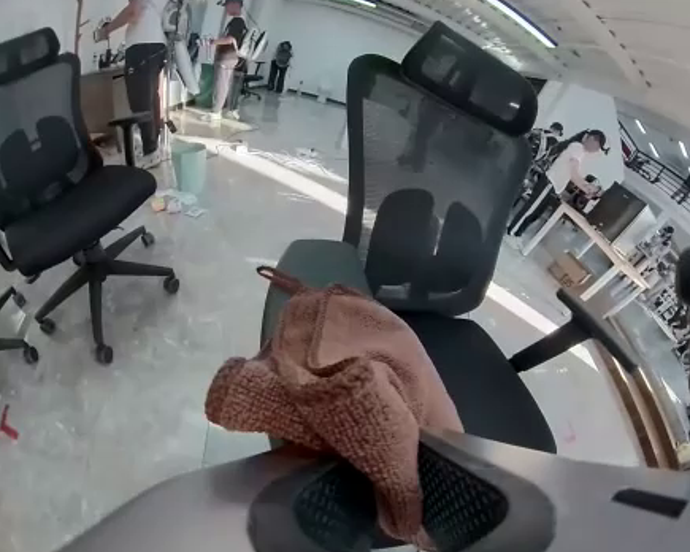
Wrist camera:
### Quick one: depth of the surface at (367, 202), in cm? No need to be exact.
50

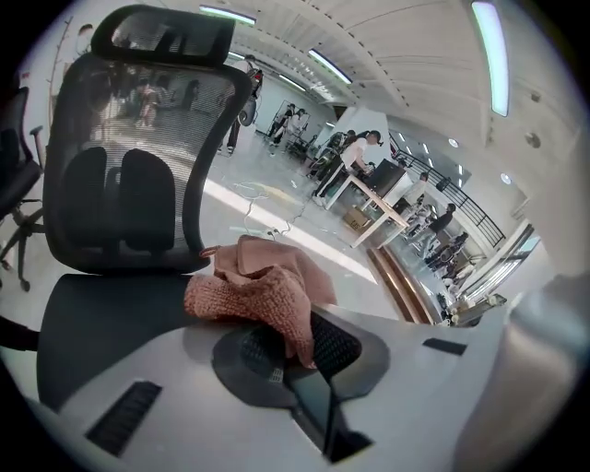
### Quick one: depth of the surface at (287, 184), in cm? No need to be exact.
236

